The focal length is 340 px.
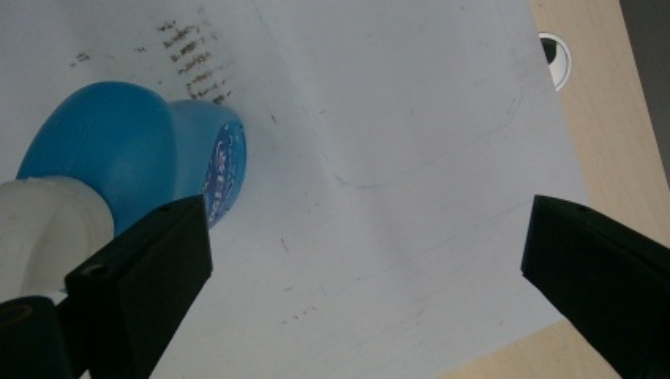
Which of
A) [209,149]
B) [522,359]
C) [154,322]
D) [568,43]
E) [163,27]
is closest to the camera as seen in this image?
[154,322]

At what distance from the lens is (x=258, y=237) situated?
11.55 inches

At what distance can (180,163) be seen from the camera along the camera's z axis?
13.4 centimetres

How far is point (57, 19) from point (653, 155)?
1.733 feet

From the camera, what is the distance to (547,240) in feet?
0.290

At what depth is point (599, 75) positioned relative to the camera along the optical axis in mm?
313

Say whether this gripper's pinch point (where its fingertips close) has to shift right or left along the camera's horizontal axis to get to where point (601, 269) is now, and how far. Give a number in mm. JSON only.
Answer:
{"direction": "right", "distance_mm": 48}

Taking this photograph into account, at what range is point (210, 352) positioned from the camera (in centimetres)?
30.8

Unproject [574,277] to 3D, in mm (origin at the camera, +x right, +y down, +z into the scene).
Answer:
(57, 21, 80)

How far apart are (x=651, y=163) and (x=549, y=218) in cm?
35.1

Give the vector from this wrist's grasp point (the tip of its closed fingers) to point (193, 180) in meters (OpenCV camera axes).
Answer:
(-0.071, -0.010, 0.038)

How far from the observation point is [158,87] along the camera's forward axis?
0.268 metres

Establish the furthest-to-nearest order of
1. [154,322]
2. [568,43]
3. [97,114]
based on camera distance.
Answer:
[568,43], [97,114], [154,322]

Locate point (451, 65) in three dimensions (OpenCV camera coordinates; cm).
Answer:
(9.6, -10.2, 28.2)

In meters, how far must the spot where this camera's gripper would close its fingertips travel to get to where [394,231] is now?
0.196

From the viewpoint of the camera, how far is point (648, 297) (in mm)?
63

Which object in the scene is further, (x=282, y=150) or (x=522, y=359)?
(x=522, y=359)

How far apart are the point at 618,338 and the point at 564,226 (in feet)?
0.082

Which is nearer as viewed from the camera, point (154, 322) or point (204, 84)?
point (154, 322)

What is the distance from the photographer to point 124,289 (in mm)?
60

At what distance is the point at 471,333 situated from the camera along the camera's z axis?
322mm

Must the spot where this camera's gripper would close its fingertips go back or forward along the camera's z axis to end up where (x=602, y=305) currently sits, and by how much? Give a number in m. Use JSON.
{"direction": "back", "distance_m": 0.039}

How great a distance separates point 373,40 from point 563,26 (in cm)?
17.7

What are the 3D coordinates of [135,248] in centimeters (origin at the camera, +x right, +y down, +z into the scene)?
(-3.9, 1.2, 6.7)

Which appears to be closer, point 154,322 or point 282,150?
point 154,322

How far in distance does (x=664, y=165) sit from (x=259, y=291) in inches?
15.80

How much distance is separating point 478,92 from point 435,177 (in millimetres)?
79
